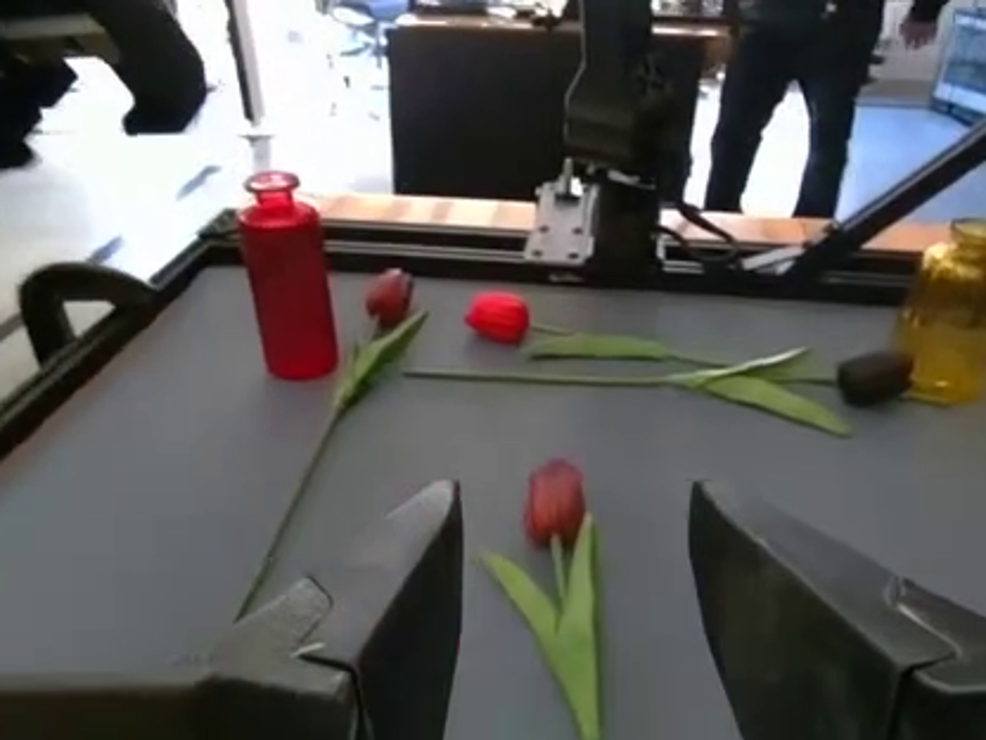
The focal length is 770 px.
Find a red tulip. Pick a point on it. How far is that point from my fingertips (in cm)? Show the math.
Where the fingertips would meet: at (576, 518), depth ≈ 11.0 cm
Red tulip: at (555, 501), depth ≈ 38.8 cm
Ahead = object depth − fingertip depth = 38.8 − 11.0 = 27.8 cm
Right of the fingertips ≈ 1.5 cm
Down from the fingertips ≈ 4.0 cm
Straight-line distance = √(ahead² + right² + down²) = √(27.8² + 1.5² + 4.0²) = 28.1 cm
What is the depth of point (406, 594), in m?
0.071
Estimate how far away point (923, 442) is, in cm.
47.0
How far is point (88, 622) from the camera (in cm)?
35.5
